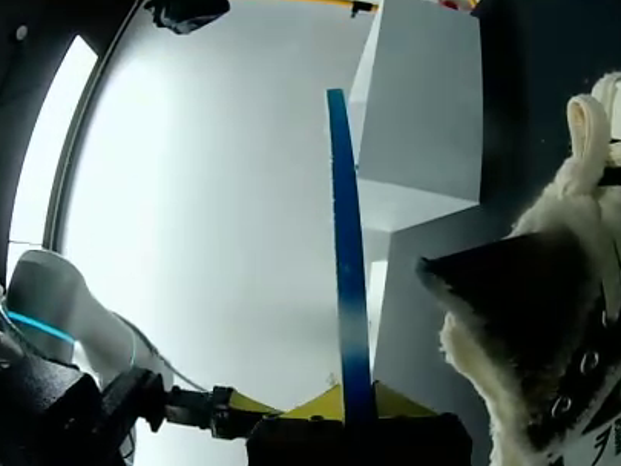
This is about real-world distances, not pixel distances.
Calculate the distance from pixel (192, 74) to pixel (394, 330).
180.2 centimeters
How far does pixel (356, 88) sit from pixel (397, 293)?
42.5 centimeters
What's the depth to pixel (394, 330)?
57.2 centimeters
